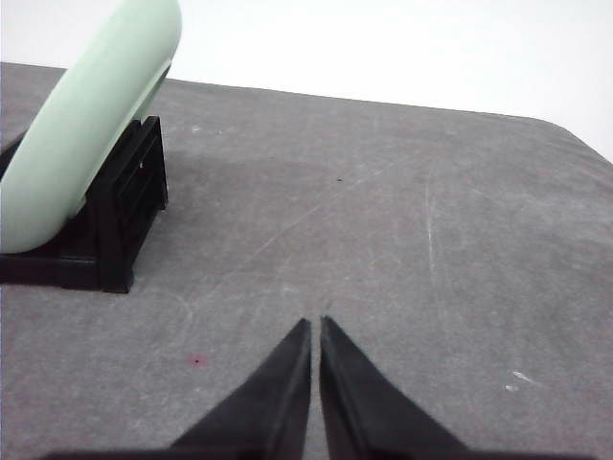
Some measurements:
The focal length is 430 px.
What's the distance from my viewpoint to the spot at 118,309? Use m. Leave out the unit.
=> 0.274
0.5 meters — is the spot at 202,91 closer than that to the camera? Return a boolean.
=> False
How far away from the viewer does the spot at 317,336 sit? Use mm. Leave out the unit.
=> 110
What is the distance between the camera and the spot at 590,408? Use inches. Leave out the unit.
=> 9.9
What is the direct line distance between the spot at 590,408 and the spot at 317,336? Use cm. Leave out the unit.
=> 22.6
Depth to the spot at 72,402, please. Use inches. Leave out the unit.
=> 8.6
